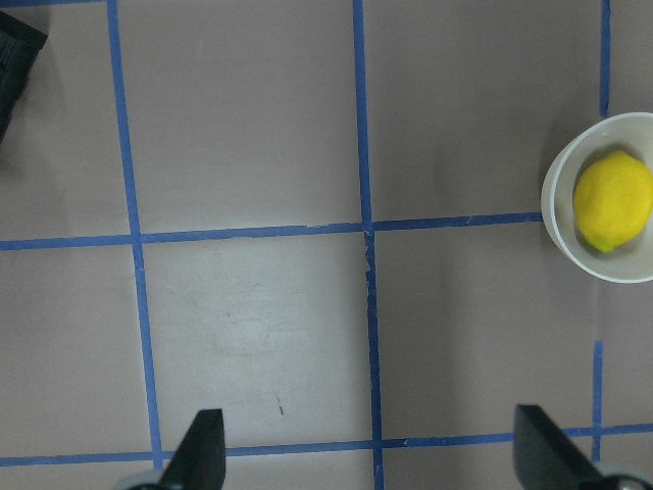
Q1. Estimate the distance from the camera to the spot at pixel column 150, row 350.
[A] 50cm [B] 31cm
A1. A

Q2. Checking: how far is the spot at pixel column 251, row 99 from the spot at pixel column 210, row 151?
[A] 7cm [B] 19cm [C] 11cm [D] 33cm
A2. A

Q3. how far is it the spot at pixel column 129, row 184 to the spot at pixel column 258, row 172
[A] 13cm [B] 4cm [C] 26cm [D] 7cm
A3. A

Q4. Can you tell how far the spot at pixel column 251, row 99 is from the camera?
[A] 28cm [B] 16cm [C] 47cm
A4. C

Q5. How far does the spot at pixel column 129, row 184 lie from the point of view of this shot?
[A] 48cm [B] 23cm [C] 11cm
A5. A

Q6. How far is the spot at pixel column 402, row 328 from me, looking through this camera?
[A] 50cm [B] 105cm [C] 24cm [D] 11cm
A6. A

